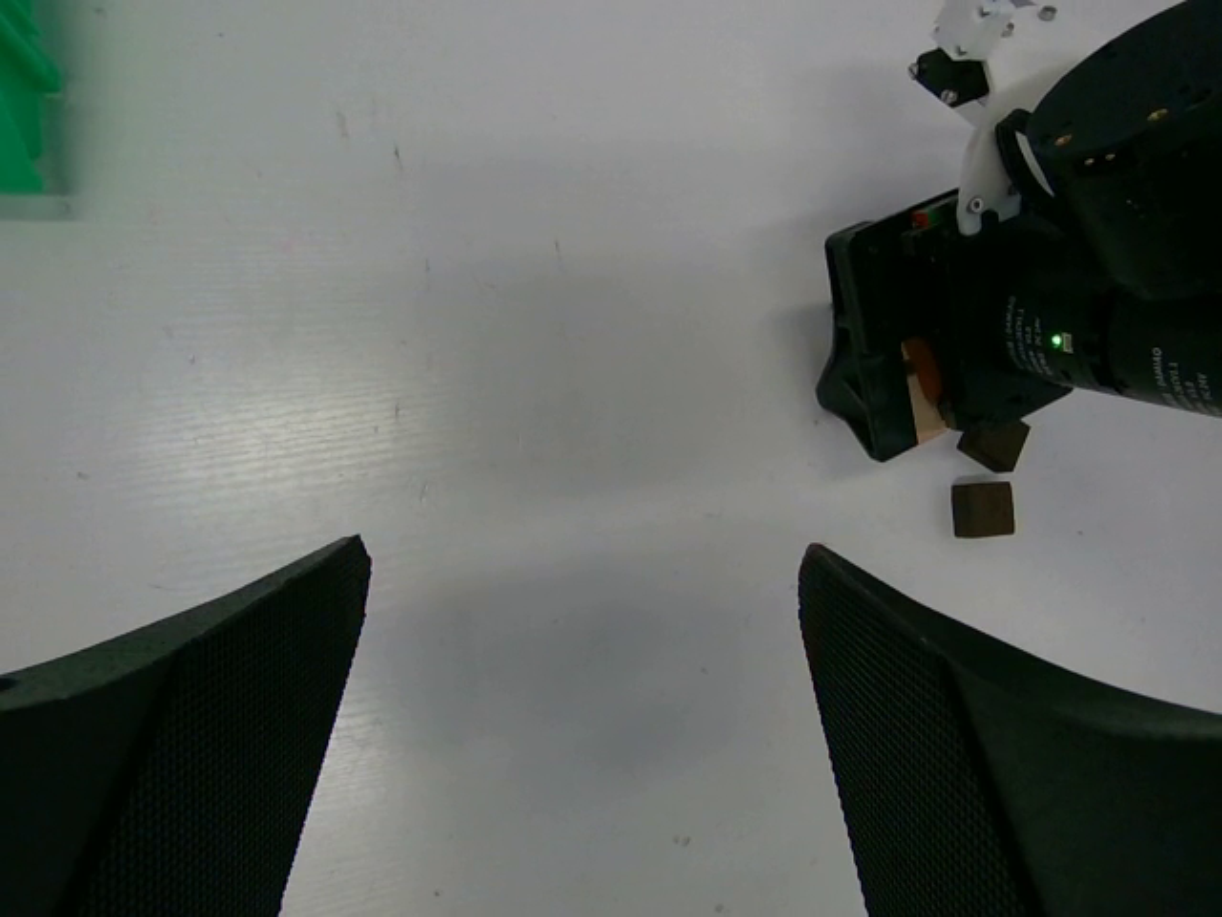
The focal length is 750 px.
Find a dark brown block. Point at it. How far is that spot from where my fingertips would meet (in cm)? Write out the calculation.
Where the fingertips would meet: pixel (578, 552), depth ≈ 14.9 cm
Dark brown block: pixel (982, 507), depth ≈ 40.9 cm
Forward = object depth − fingertip depth = 40.9 − 14.9 = 26.0 cm
Right of the fingertips ≈ 21.2 cm
Down from the fingertips ≈ 0.6 cm
Distance = √(forward² + right² + down²) = √(26.0² + 21.2² + 0.6²) = 33.6 cm
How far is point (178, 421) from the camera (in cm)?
32.6
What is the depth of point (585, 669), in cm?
36.3
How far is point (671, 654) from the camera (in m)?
0.37
